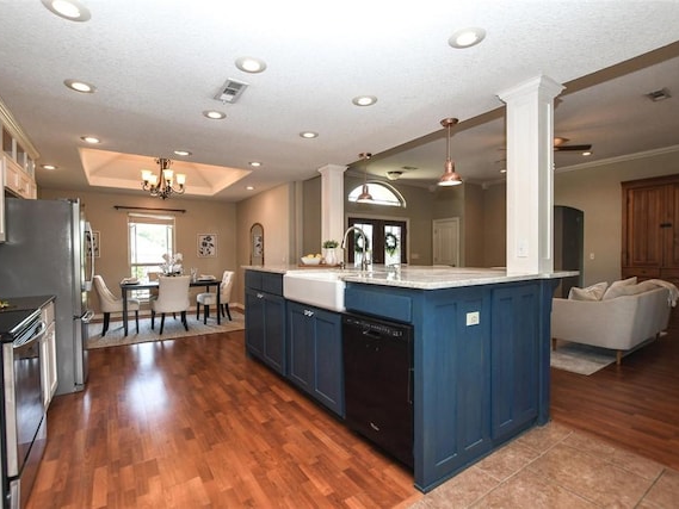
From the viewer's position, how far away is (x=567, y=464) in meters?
2.13

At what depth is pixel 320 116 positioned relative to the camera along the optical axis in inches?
125

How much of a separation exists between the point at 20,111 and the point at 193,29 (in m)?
2.16

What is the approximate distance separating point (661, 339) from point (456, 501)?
498cm

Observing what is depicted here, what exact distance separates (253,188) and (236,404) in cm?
467

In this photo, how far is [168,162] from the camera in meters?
5.96

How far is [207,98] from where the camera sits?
275 centimetres

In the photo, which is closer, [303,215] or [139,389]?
[139,389]

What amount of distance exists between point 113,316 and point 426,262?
6.79 m

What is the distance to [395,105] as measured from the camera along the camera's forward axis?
9.65 ft

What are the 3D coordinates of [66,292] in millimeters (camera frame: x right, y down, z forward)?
(-2430, 338, 3103)

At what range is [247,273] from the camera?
13.8 ft

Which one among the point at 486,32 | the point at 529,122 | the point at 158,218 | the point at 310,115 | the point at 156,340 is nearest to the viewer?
the point at 486,32

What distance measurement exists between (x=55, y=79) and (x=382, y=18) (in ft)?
7.30

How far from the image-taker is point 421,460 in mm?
1900

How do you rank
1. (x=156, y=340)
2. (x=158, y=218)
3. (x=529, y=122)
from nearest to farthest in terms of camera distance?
1. (x=529, y=122)
2. (x=156, y=340)
3. (x=158, y=218)

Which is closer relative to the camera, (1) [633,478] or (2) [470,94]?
(1) [633,478]

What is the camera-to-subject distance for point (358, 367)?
2345mm

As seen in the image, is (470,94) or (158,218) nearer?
(470,94)

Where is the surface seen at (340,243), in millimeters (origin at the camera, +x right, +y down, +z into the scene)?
(10, -154, 5093)

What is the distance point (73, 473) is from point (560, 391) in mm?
3666

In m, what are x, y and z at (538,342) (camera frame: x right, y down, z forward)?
(1.40, 0.62, 2.57)

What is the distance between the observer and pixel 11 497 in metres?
1.58
